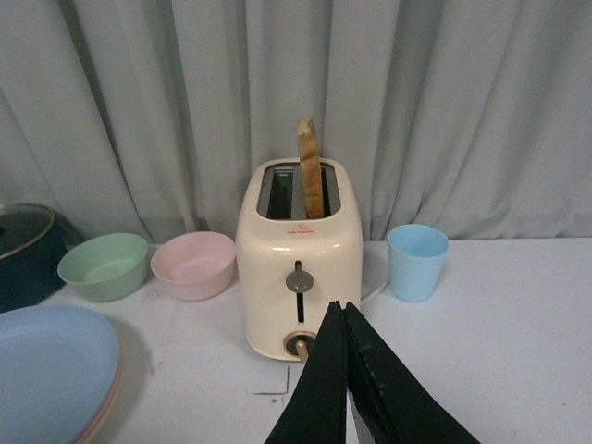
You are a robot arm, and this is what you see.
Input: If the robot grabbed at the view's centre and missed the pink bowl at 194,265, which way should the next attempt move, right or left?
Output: left
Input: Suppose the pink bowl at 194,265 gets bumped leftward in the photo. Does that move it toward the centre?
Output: no
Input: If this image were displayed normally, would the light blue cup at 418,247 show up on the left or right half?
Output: right
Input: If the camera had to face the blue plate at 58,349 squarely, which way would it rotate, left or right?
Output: left
